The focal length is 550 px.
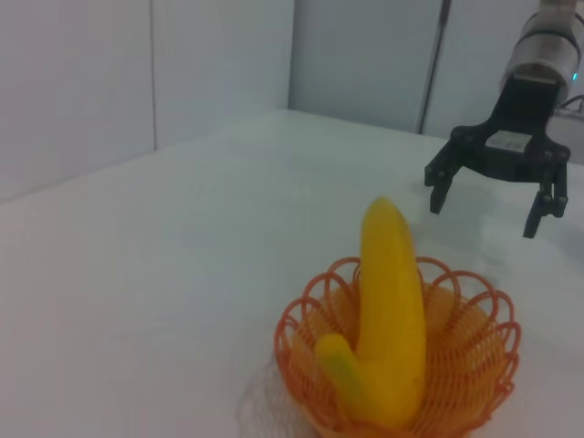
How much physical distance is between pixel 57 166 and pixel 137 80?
0.484ft

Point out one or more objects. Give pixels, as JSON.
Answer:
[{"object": "basket", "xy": [456, 366]}]

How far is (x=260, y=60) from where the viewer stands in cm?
91.9

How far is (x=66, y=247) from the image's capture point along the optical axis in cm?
50.3

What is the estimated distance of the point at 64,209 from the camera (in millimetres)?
575

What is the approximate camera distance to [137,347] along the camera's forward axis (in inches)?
15.00

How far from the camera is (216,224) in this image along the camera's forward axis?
56.4 cm

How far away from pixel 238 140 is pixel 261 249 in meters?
0.35

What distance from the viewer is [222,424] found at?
0.32 metres

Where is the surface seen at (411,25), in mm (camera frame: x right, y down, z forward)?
(206, -323, 921)

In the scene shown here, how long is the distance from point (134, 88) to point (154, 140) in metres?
0.08

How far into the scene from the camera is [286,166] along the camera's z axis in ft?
2.44

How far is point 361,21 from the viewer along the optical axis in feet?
3.14

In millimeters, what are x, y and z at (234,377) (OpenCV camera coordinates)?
(-33, 101, 360)

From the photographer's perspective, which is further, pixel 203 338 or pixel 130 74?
pixel 130 74

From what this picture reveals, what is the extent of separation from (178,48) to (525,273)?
19.71 inches

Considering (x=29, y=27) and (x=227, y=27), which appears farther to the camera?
(x=227, y=27)
